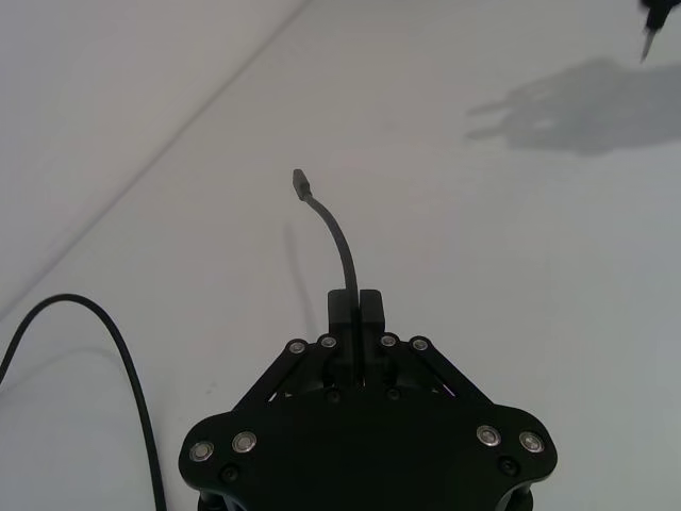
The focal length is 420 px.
point (387,417) depth:
10.9 cm.
point (133,79) depth:
48.0 cm.
depth order point (132,212) vs point (418,160) - farther:
Point (132,212).
deeper object, point (253,444) vs point (59,362):
Point (59,362).
point (287,158) z distance from camera:
39.7 cm.
Euclidean point (59,362)–point (133,79):
32.5 cm.
